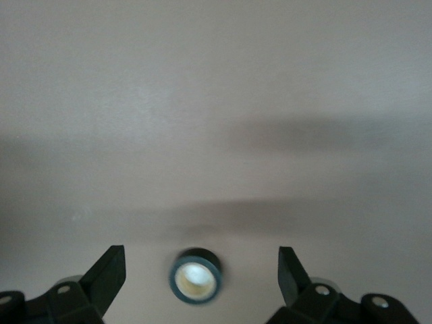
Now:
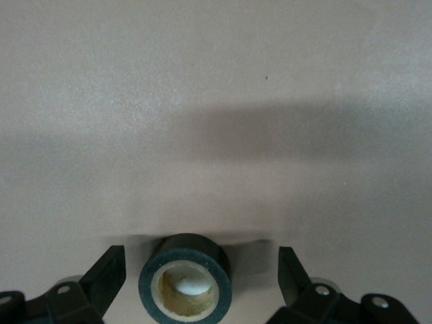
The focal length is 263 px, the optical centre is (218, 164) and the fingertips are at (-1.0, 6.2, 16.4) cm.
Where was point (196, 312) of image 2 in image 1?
[199, 293]
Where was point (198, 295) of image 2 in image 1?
[201, 283]
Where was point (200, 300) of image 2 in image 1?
[202, 286]
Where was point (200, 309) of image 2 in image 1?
[202, 290]
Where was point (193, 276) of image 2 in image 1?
[199, 272]
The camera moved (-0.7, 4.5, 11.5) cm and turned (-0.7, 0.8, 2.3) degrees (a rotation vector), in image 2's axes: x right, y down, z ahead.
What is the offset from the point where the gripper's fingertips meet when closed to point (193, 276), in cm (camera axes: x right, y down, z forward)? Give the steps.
Same point in image 1: (199, 272)
Lens distortion: small
Without the rotation = (199, 272) rotated by (0.7, -0.8, -2.3) degrees = (200, 269)
Disparity in x = 200 − 193 = 7 px, too small to triangulate
Depth ≈ 15.5 cm
Right of the camera = (x − centre x) × depth ÷ focal length = (193 − 218) × 15.5 ÷ 263 = -1.5 cm
Down from the camera = (y − centre y) × depth ÷ focal length = (276 − 164) × 15.5 ÷ 263 = 6.6 cm
From the fingertips = (right, down, depth) − fingertips = (-1.5, 6.6, 15.5) − (-1.0, 6.2, 16.4) = (-0.5, 0.4, -0.9) cm
Between the fingers? yes
